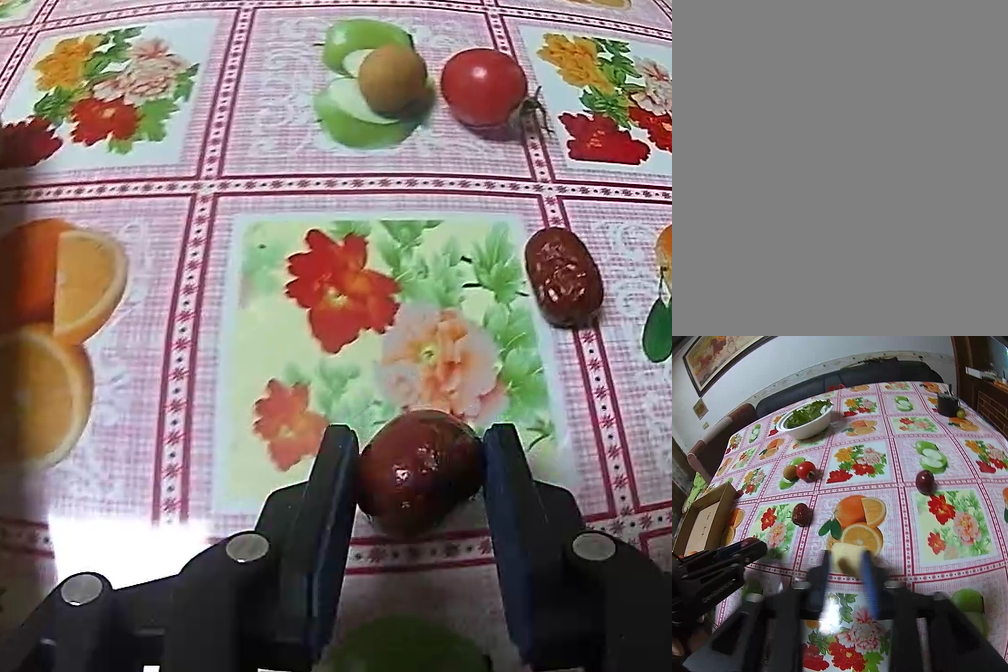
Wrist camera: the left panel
the dark red jujube located at column 417, row 471 grip opening	1.1 inches
depth at the brown kiwi located at column 390, row 75	7.7 inches
the dark red jujube located at column 417, row 471 camera range	4.1 inches
the dark red jujube located at column 417, row 471 to the tomato located at column 484, row 89 straight line	5.6 inches
estimated depth of the wrinkled red date located at column 562, row 277	6.3 inches
